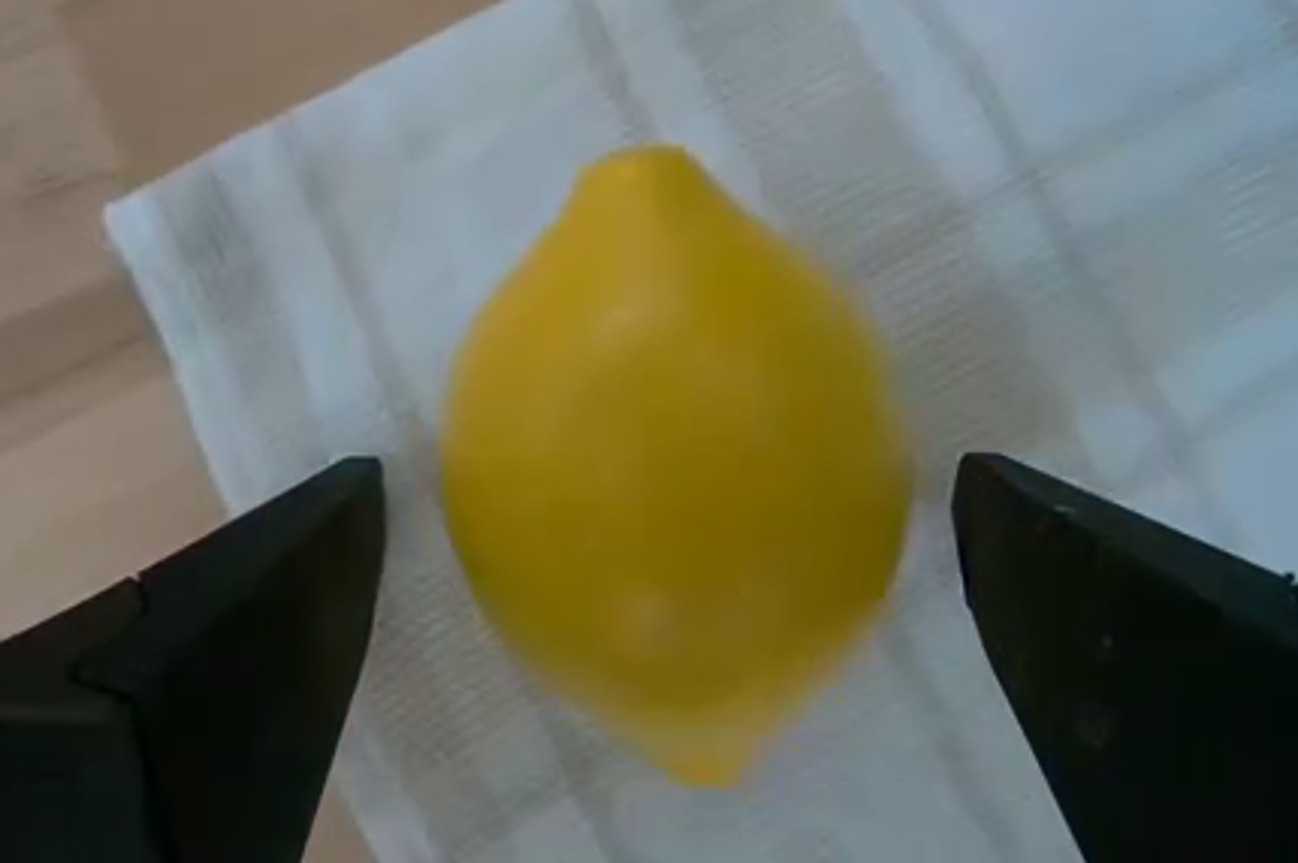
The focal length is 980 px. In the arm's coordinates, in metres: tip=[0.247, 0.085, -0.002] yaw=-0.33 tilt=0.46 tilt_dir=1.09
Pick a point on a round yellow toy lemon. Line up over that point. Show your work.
Round yellow toy lemon: at (677, 469)
Going straight down, the gripper lands at: (645, 500)
Error right in the image ≈ -0.004 m
Error up in the image ≈ 0.004 m
Image right, in the arm's axes = (cos(yaw), sin(yaw)) = (cos(-0.33), sin(-0.33)) = (0.946, -0.324)
Image up, in the arm's axes = (-sin(yaw), cos(yaw)) = (0.324, 0.946)
Move = error right * image right + error up * image up = -0.004 * (0.946, -0.324) + 0.004 * (0.324, 0.946) = (-0.002, 0.005) m
New position = tip + move = (0.247, 0.085) + (-0.002, 0.005) = (0.245, 0.090) m
Distance to move = sqrt((-0.002)^2 + 0.005^2) = 0.005 m
Lined up already (within 0.02 m)? 0.005 < 0.02, so yes
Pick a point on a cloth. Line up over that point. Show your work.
Cloth: at (979, 37)
Going straight down, the gripper lands at: (645, 500)
Error right in the image ≈ 0.041 m
Error up in the image ≈ 0.055 m
Image right, in the arm's axes = (cos(yaw), sin(yaw)) = (cos(-0.33), sin(-0.33)) = (0.946, -0.324)
Image up, in the arm's axes = (-sin(yaw), cos(yaw)) = (0.324, 0.946)
Move = error right * image right + error up * image up = 0.041 * (0.946, -0.324) + 0.055 * (0.324, 0.946) = (0.057, 0.039) m
New position = tip + move = (0.247, 0.085) + (0.057, 0.039) = (0.304, 0.124) m
Distance to move = sqrt(0.057^2 + 0.039^2) = 0.069 m
Lined up already (within 0.02 m)? 0.069 >= 0.02, so no
